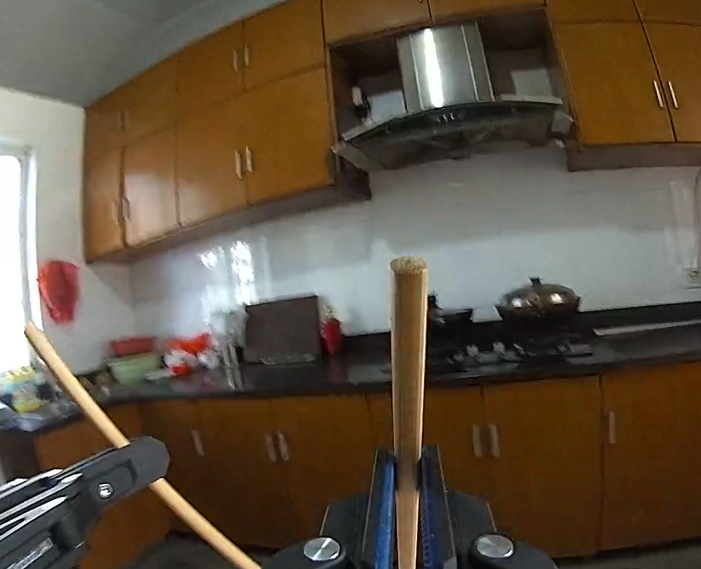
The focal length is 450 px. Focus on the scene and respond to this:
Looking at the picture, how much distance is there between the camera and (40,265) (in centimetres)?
200.2

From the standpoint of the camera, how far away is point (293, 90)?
69.82 inches

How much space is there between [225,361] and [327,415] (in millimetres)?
916

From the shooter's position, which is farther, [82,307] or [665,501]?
[82,307]

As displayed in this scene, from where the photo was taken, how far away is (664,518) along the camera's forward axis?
107.9cm

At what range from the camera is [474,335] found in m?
1.68

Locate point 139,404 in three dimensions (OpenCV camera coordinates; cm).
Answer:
(-98.6, 51.4, 185.6)

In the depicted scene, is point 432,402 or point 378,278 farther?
point 378,278

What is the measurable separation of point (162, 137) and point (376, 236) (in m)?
1.19

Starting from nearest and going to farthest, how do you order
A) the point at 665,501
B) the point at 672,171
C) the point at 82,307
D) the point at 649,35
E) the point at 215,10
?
the point at 665,501 → the point at 649,35 → the point at 672,171 → the point at 215,10 → the point at 82,307

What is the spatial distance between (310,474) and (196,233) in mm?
1306

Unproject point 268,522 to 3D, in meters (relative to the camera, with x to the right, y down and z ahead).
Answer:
(-0.355, 0.942, 1.612)

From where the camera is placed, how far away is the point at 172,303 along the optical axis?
2.51 metres

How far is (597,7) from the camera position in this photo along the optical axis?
1328 millimetres

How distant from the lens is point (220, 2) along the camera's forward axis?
6.638 feet

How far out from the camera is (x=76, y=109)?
7.391 feet

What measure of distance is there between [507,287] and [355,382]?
807 mm

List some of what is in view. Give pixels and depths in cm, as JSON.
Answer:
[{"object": "upright chopstick", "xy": [409, 369], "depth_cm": 9.7}]
